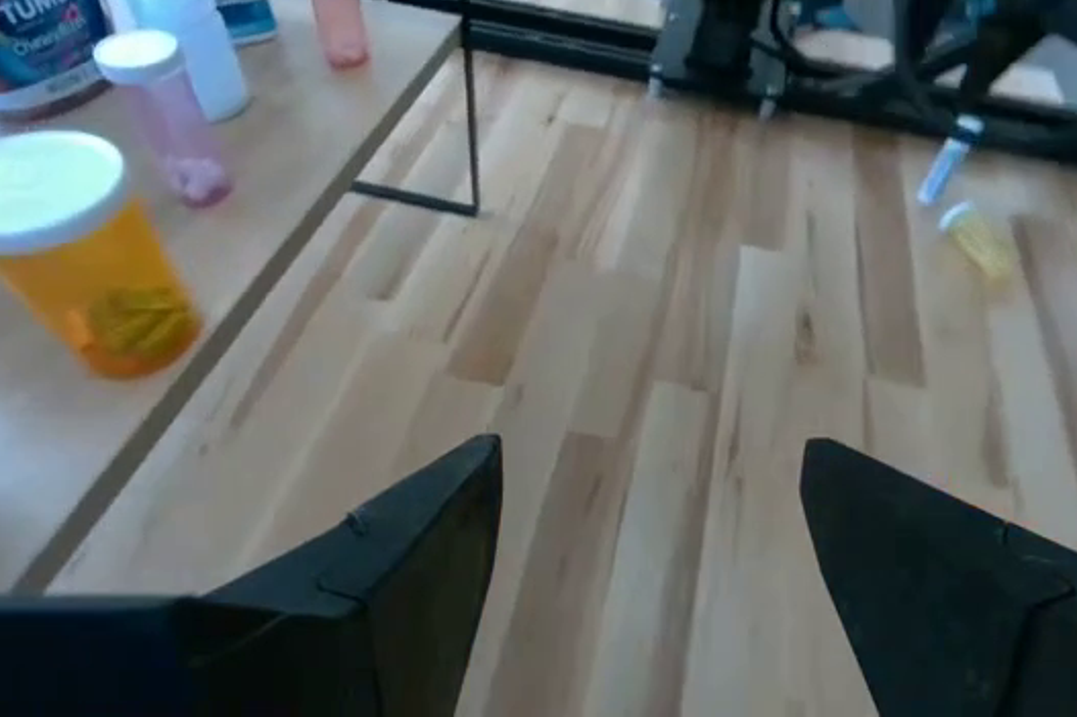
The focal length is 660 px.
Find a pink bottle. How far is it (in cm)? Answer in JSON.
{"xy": [139, 56], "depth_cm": 22.7}
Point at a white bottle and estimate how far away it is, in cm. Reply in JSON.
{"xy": [195, 23], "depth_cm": 27.8}
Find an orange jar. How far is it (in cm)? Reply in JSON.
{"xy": [43, 209], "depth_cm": 17.1}
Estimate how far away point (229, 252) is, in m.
0.257
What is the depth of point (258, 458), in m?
0.365
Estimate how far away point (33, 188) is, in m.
0.175
